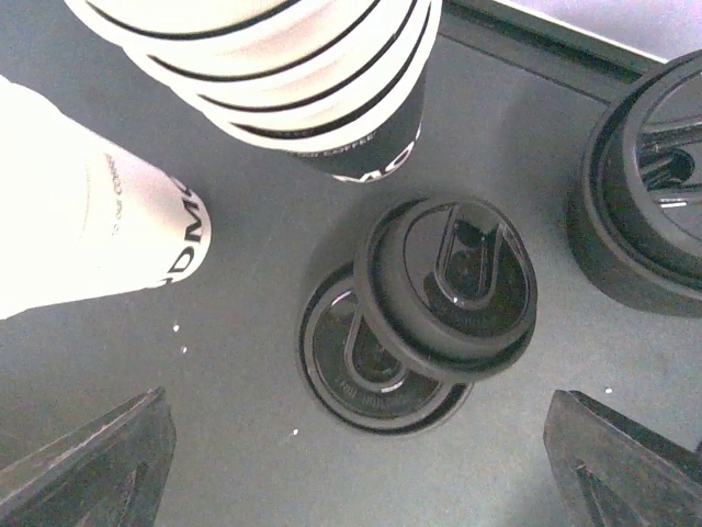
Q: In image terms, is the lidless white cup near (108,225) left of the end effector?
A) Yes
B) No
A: A)
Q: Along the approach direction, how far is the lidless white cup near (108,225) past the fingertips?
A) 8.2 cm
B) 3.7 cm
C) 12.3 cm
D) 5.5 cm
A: A)
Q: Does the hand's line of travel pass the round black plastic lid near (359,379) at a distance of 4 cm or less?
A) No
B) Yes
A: A)
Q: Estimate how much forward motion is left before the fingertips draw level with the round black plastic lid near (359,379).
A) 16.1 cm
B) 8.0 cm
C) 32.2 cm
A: B)
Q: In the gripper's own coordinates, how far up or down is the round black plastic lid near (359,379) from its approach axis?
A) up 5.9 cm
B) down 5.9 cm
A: B)
